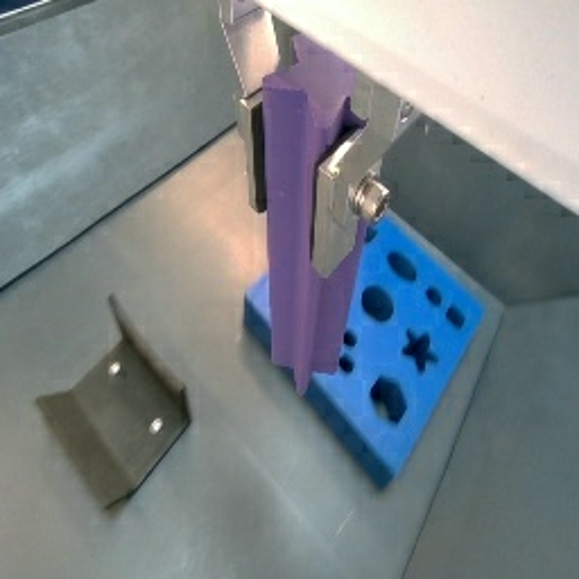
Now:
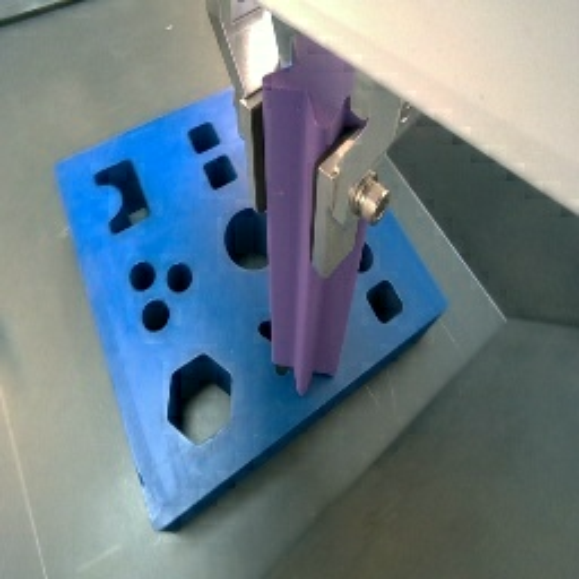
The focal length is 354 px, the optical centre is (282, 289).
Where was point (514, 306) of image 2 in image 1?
[508, 298]
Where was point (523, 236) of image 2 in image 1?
[507, 258]
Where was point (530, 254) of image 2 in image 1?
[512, 267]
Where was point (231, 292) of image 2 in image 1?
[379, 338]
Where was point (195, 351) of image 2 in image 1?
[375, 376]
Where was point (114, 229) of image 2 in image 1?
hidden
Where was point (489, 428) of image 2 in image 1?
[524, 365]
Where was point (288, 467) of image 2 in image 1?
[425, 430]
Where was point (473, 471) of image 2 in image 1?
[526, 388]
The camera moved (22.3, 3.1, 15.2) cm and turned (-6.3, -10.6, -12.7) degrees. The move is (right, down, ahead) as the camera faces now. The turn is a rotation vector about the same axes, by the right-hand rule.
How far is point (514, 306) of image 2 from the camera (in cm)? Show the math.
Match in image 1: (508, 298)
Lens distortion: small
Without the rotation = (508, 298) rotated by (6.3, 10.6, 12.7) degrees = (607, 322)
Parallax in x = 607 - 514 = 93 px
Pixels from centre = 607 - 282 = 325 px
Depth = (focal length · move right - pixels from centre · move ahead) / parallax = (354 · 22.3 - 325 · 15.2) / 93 = (7894.2 - 4940) / 93 = 2954.2 / 93 = 31.8 cm
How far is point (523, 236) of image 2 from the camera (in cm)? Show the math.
Match in image 1: (507, 258)
Lens distortion: small, but non-square pixels can throw off triangulation
Estimated depth ≈ 29.1 cm
